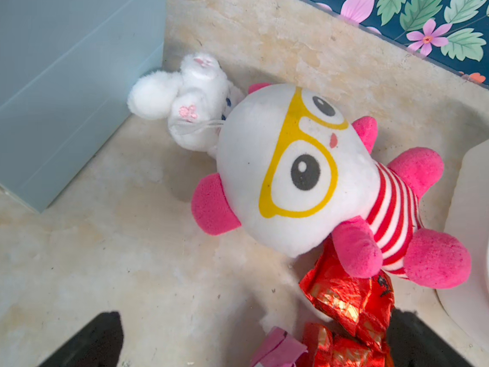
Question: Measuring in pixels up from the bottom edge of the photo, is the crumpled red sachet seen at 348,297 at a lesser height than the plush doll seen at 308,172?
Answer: yes

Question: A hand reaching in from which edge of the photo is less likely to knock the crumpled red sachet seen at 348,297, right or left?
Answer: left

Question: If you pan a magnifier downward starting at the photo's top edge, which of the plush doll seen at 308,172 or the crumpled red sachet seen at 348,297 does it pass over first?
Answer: the plush doll

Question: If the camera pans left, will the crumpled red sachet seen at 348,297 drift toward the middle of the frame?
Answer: no

